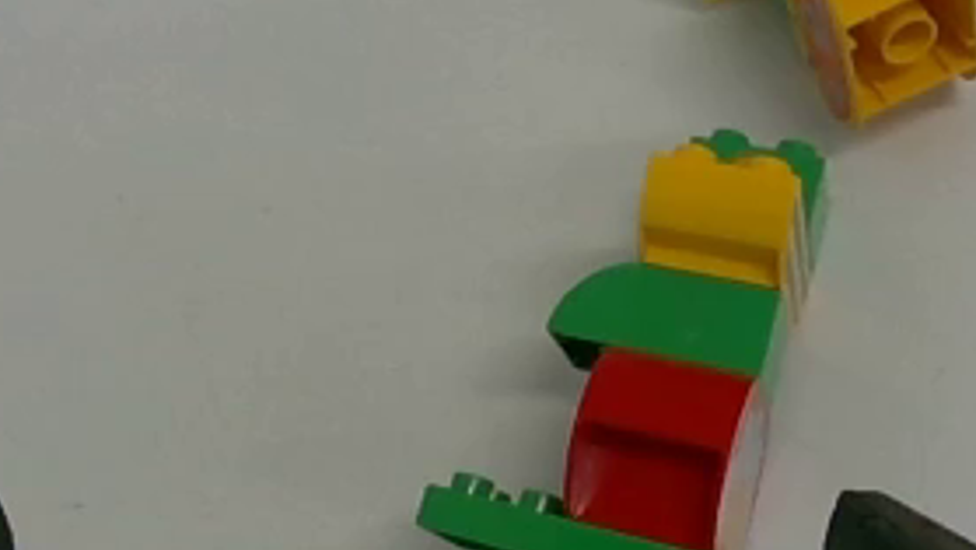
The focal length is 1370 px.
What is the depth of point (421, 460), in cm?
34.8
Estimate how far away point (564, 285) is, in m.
0.35
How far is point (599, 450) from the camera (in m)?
0.28
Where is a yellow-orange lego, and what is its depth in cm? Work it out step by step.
Pixel: (711, 215)
Opposite edges: (641, 195), (801, 235)
Span in the image = √((801 - 641)² + (235 - 195)²) = 165 px
Real span ≈ 3.4 cm
Distance = focal length × real span / span in the image = 1370 × 3.4 / 165 = 28.2 cm
